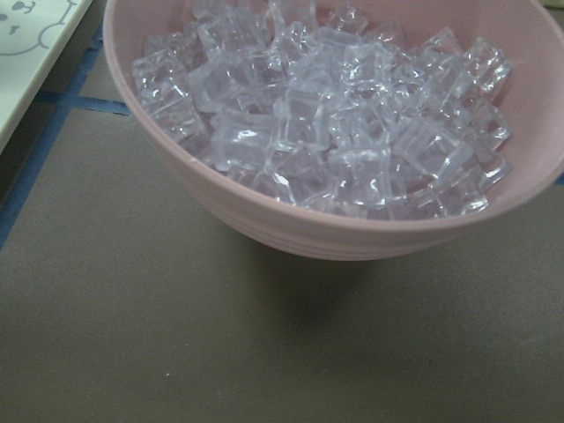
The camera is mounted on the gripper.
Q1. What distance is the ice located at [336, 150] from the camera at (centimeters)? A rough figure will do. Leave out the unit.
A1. 18

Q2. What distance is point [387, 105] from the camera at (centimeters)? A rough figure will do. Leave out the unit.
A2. 20

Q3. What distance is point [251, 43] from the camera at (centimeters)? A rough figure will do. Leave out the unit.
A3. 21

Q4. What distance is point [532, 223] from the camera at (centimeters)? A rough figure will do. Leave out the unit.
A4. 25

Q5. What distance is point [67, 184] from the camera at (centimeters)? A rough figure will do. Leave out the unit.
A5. 23

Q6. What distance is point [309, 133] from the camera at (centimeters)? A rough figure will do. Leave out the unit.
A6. 19

